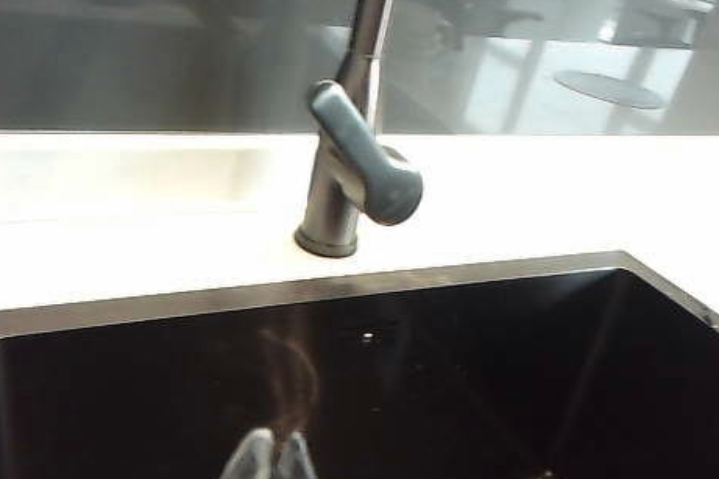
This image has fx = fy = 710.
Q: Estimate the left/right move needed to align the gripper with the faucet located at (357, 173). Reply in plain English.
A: Around 0.5 inches right.
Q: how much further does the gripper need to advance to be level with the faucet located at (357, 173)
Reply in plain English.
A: 12.2 inches from the fingertips.
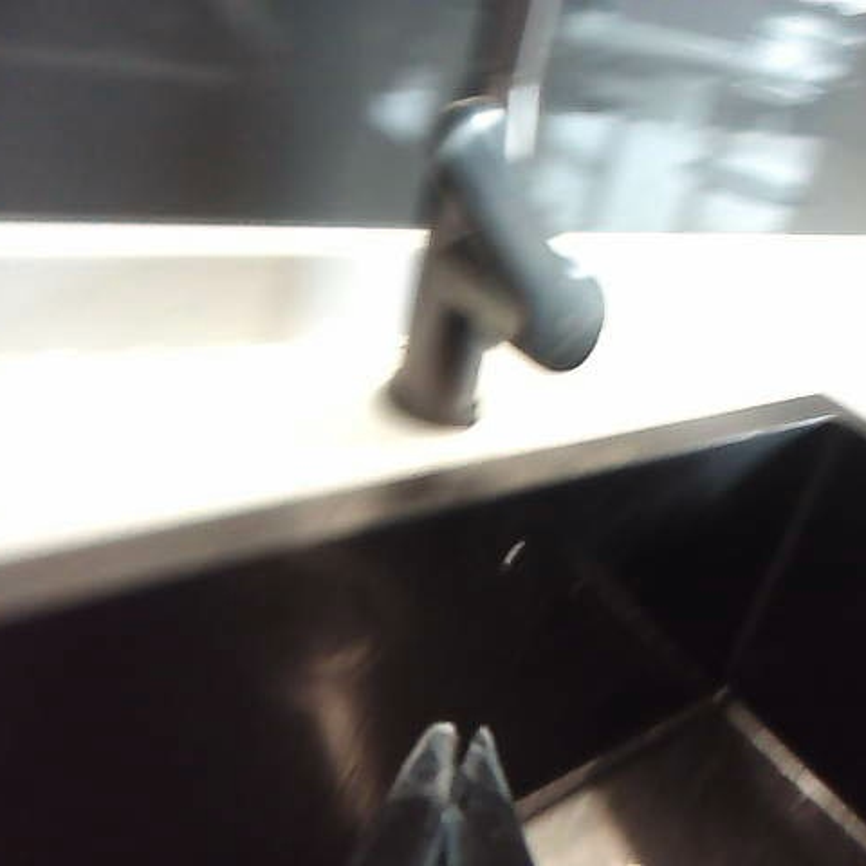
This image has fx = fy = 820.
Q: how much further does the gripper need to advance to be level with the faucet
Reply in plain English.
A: 8.7 inches from the fingertips.
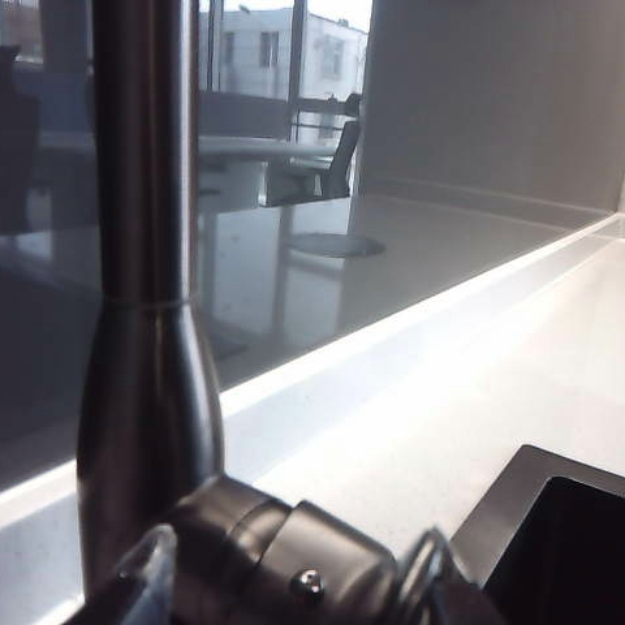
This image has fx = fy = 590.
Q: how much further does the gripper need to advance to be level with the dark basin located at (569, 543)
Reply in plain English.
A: 7.1 inches from the fingertips.
